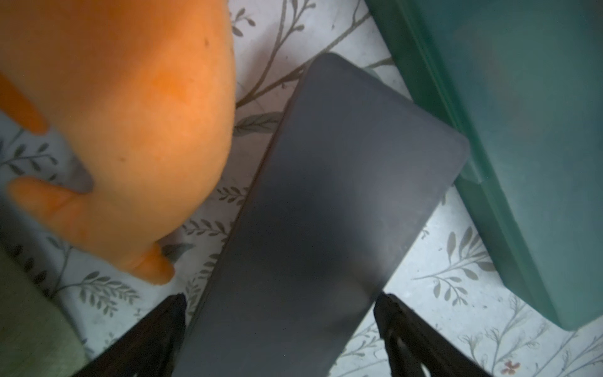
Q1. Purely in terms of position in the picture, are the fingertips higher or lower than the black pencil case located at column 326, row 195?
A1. Lower.

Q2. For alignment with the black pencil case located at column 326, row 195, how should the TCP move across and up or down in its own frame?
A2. 1.4 cm right, 5.0 cm up.

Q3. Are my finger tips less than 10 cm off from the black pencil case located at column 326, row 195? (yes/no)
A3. Yes.

